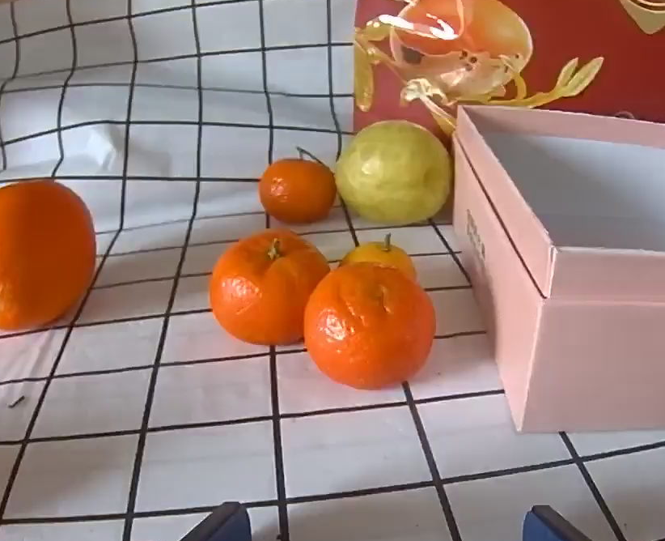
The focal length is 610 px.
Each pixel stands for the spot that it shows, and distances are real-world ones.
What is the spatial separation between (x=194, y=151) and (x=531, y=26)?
0.223 meters

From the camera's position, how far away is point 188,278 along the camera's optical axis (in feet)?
1.002

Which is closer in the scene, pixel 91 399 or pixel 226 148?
pixel 91 399

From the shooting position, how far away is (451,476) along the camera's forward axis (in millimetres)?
177

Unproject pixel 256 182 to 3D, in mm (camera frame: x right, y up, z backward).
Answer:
(-50, 59, -397)

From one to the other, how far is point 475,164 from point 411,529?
17.9 cm

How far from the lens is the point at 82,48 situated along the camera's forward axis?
40.9cm

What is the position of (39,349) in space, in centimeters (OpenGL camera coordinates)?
(-13.5, -3.1, -25.3)

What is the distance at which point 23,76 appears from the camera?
39.4 centimetres

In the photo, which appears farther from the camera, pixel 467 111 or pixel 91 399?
pixel 467 111

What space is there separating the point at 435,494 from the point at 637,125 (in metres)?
0.267

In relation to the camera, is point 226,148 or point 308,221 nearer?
point 308,221

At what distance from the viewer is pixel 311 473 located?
0.181 metres

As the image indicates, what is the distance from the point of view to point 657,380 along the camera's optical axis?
173mm

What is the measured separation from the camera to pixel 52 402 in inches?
8.61

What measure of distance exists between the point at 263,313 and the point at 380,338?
2.00 inches

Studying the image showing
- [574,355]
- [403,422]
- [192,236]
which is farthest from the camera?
[192,236]

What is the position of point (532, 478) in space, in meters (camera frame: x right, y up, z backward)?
(0.063, -0.064, -0.174)

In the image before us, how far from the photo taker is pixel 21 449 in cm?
19.5

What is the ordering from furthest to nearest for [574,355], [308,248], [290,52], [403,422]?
1. [290,52]
2. [308,248]
3. [403,422]
4. [574,355]

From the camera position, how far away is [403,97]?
37.4cm

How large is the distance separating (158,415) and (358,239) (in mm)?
165

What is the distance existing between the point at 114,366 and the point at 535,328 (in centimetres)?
16.6
